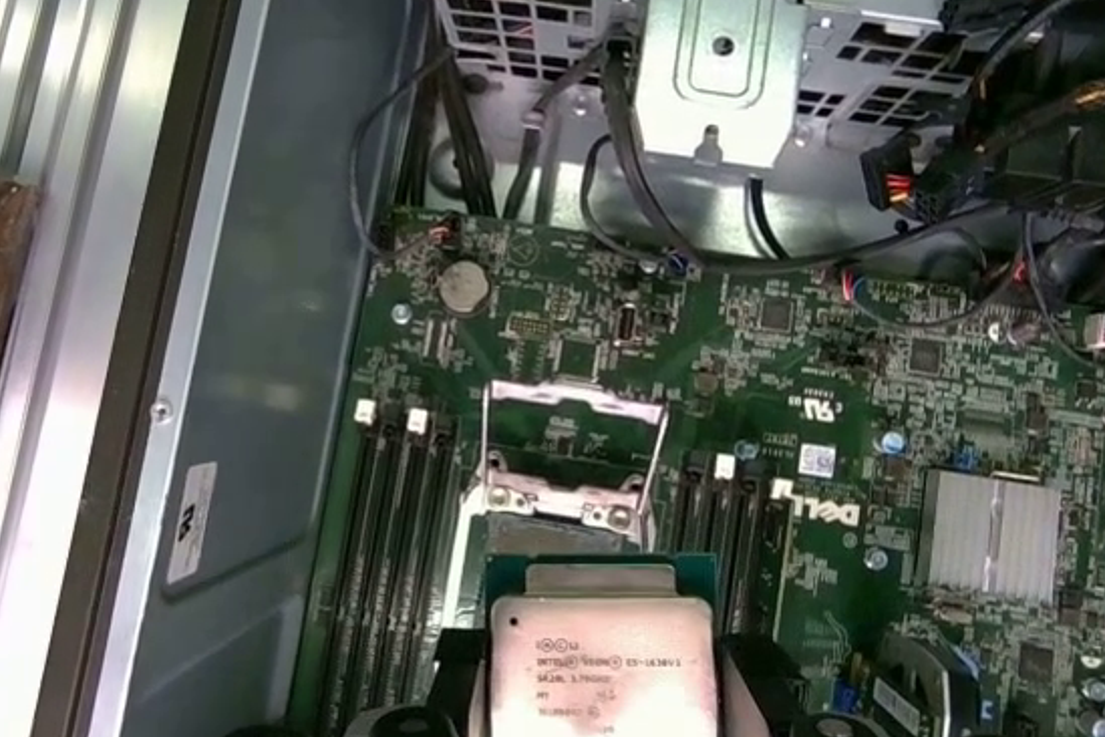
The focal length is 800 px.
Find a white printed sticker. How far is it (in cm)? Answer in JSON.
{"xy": [198, 486], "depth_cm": 20.6}
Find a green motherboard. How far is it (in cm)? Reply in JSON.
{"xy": [798, 450], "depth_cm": 30.5}
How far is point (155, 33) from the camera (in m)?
0.37
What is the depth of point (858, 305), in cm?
29.4
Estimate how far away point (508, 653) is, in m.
0.15
